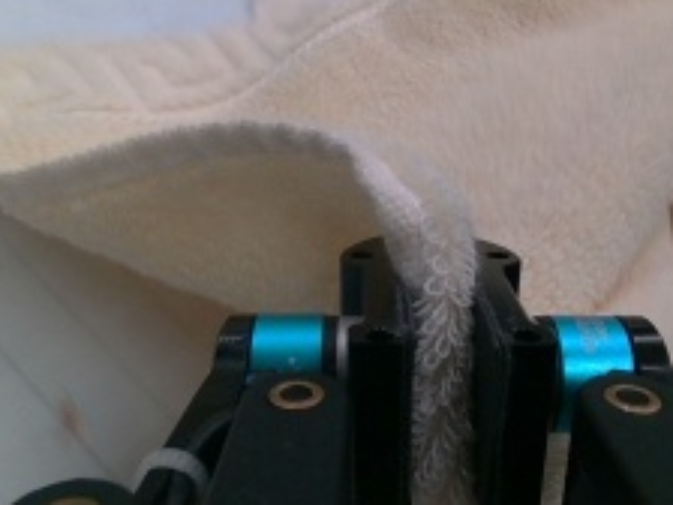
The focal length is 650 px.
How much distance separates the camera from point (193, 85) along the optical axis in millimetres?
246

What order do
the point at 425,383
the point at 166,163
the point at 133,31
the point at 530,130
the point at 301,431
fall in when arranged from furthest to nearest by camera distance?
1. the point at 133,31
2. the point at 530,130
3. the point at 166,163
4. the point at 425,383
5. the point at 301,431

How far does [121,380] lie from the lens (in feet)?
0.561

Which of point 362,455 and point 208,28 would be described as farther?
point 208,28

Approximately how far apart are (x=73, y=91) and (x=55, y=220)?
0.309ft

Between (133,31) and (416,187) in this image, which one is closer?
(416,187)

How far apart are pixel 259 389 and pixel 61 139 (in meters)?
0.151

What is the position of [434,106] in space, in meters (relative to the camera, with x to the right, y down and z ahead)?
(0.029, -0.043, 0.194)

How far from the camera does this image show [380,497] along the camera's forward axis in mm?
82

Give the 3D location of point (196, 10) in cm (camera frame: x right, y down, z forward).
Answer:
(-5.8, -10.1, 27.6)

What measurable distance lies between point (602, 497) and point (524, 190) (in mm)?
120

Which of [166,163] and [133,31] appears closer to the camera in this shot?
[166,163]

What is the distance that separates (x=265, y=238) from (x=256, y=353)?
2.20 inches

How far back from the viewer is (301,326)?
0.281 ft

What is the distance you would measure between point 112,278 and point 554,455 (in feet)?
0.466

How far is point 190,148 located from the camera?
121 millimetres

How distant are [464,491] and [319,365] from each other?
2.8 centimetres

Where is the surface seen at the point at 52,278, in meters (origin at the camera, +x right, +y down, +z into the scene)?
(-0.079, 0.007, 0.185)

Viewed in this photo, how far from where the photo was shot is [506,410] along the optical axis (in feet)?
0.256

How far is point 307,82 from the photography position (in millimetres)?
209

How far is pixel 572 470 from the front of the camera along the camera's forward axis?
2.82 inches

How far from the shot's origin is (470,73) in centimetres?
20.3

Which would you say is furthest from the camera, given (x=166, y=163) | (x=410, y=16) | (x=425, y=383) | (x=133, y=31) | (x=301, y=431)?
(x=133, y=31)
